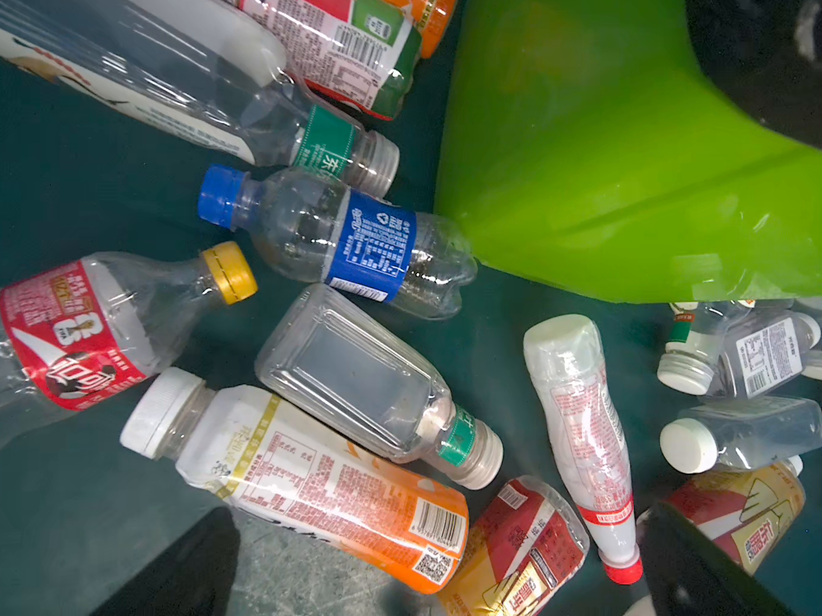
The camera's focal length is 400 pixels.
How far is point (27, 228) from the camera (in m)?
0.212
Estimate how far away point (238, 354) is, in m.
0.245
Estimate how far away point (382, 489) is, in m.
0.222
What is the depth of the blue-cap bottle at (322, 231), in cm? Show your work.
Actual size ≈ 15.2 cm
Edges: (201, 187), (466, 284)
Size in pixels = √((466 − 201)² + (284 − 187)²) = 282 px
Distance = focal length × actual size / size in pixels = 400 × 15.2 / 282 = 21.6 cm
